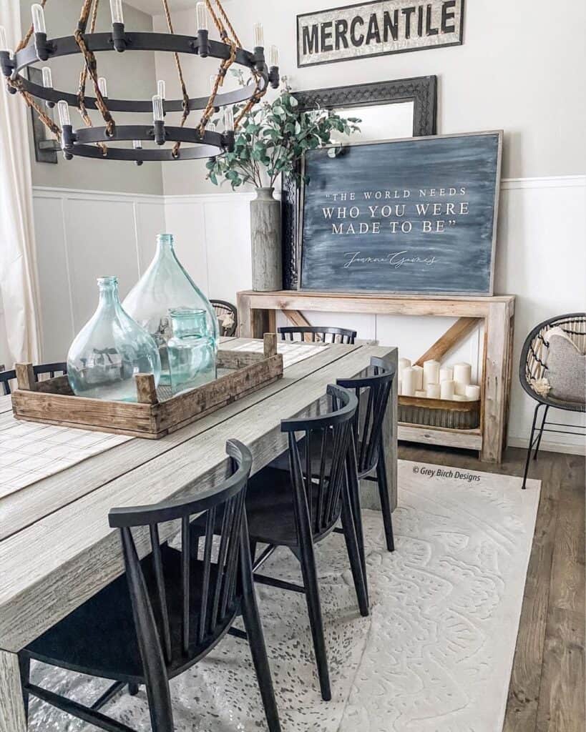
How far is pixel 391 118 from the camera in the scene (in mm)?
3570

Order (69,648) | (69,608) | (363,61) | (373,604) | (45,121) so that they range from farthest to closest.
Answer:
(363,61) > (373,604) > (45,121) > (69,648) > (69,608)

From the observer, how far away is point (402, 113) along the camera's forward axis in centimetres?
354

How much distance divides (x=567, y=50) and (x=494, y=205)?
834mm

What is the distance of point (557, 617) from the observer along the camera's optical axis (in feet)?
6.61

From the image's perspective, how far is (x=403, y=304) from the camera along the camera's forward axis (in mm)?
3385

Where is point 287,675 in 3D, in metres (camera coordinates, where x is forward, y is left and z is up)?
(1.78, 0.01, -0.90)

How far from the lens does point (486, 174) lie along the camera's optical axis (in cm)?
333

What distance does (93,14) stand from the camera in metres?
1.69

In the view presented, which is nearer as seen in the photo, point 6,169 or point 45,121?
point 45,121

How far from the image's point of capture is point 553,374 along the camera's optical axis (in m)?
2.91

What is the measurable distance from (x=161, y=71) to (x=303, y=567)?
3.77m

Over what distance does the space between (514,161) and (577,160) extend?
32cm

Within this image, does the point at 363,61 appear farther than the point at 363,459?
Yes

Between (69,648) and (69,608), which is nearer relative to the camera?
(69,608)

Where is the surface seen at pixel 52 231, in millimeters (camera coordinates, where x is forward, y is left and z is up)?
(3465, 1359, 758)

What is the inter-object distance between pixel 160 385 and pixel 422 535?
1309 millimetres

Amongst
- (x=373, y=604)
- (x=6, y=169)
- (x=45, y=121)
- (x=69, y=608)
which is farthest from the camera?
(x=6, y=169)

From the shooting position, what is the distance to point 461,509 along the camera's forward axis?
280cm

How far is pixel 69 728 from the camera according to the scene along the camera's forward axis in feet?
5.24

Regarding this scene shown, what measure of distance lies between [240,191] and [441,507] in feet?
8.10

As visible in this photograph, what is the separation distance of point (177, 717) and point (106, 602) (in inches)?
20.1

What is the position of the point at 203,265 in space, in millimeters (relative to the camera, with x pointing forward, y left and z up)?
(4359, 636, 715)
